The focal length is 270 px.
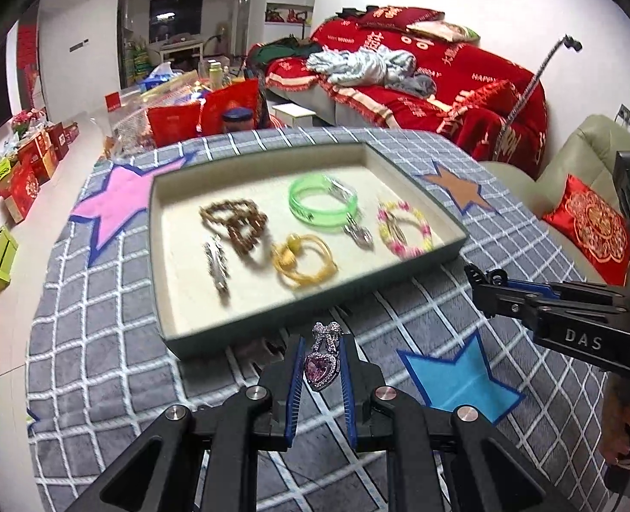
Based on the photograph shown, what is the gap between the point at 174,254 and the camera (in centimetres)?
22.3

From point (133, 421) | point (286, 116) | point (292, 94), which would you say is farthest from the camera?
point (292, 94)

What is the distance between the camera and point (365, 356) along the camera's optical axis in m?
0.180

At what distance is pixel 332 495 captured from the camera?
0.364ft

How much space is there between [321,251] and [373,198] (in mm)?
117

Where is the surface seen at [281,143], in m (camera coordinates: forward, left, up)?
(0.405, 0.055, 0.184)

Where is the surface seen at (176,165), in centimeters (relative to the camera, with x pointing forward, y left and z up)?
(34.0, 20.5, 13.8)

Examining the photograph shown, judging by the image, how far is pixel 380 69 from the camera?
123.7cm

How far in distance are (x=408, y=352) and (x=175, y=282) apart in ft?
0.650

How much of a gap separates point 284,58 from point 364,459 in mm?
2748

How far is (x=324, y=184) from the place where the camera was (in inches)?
11.92

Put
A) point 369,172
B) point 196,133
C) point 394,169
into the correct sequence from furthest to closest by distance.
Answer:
1. point 196,133
2. point 369,172
3. point 394,169

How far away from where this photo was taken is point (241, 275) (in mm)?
215

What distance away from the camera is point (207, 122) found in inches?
23.70

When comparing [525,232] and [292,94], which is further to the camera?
[292,94]

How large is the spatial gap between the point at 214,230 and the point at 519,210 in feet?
1.635

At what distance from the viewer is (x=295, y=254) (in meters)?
0.235

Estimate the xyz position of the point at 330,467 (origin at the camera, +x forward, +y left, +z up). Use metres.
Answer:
(0.124, -0.009, -0.129)

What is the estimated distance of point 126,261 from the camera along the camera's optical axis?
212 mm

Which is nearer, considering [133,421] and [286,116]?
[133,421]

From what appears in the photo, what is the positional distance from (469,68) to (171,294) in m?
1.875

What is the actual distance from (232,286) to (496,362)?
0.786 ft

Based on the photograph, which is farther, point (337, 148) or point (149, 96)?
point (149, 96)
